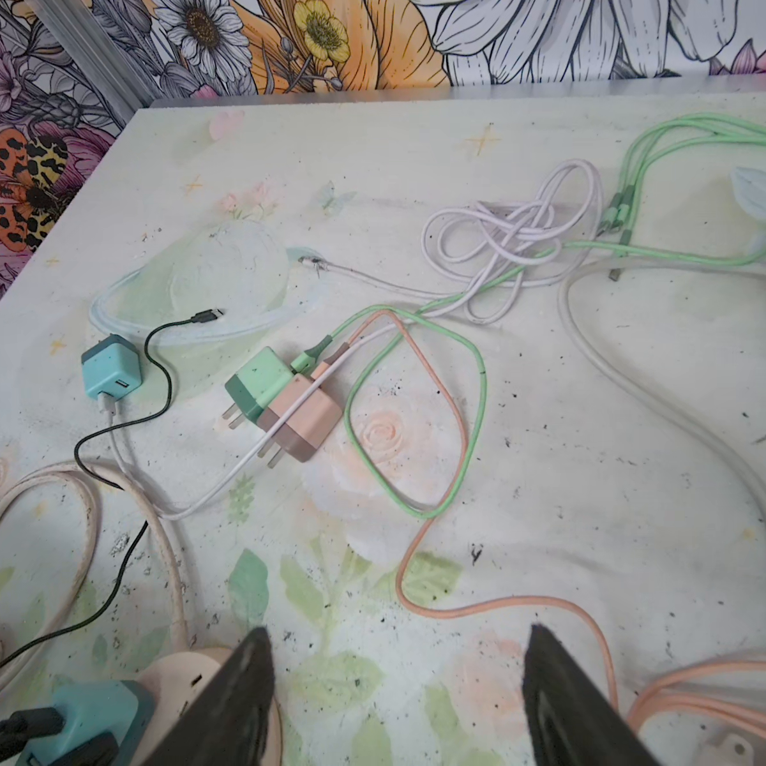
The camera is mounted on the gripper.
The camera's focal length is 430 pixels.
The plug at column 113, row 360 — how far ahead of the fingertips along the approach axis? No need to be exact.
29 centimetres
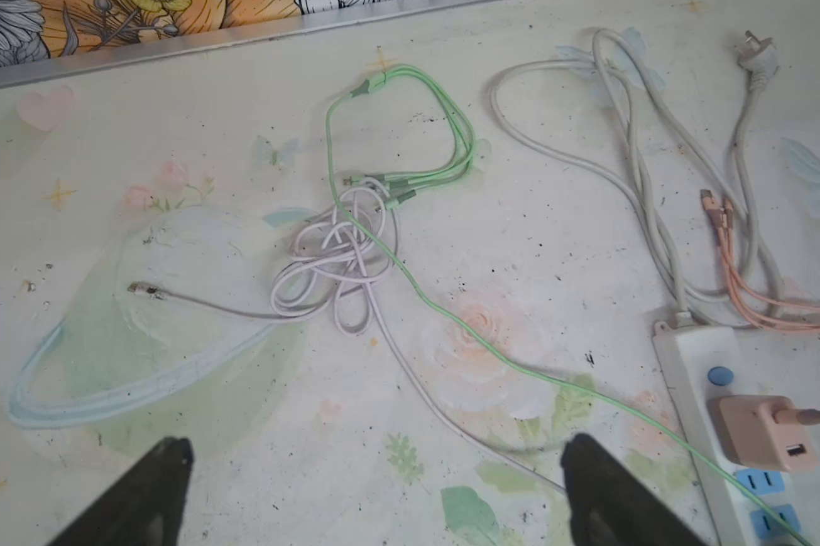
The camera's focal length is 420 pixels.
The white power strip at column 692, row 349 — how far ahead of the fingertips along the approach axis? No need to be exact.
19 centimetres
